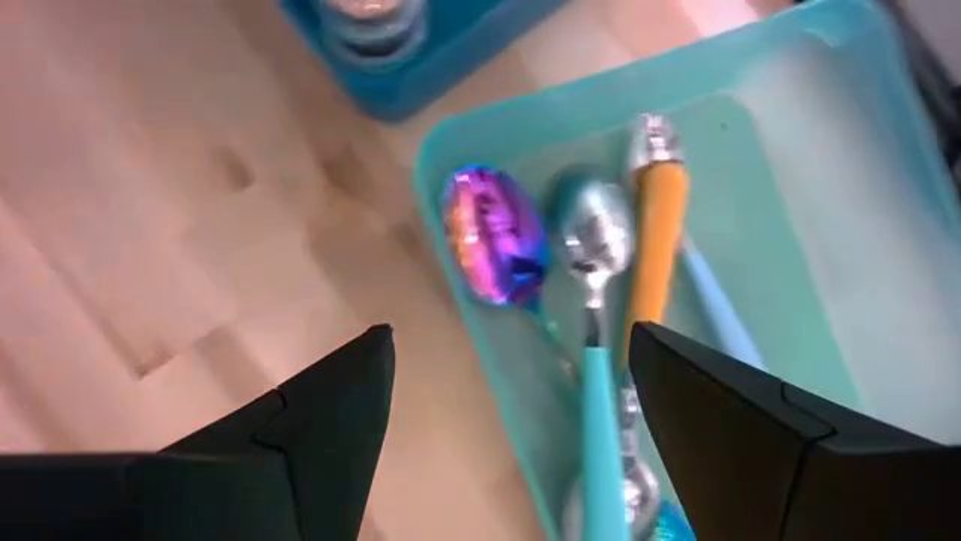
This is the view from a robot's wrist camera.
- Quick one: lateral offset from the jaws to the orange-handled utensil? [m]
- right by 0.070 m
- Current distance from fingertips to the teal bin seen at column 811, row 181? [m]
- 0.216 m
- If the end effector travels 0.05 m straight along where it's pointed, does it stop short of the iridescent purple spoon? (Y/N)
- Y
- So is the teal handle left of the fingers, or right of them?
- right
